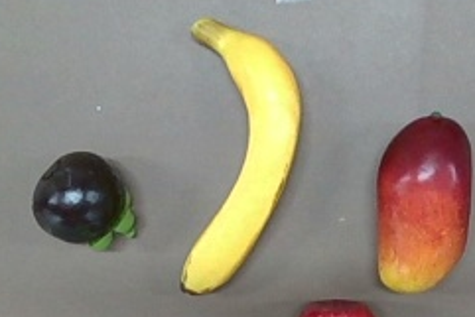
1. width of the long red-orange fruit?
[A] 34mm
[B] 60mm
[B]
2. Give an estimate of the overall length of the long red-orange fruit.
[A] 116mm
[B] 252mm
[A]
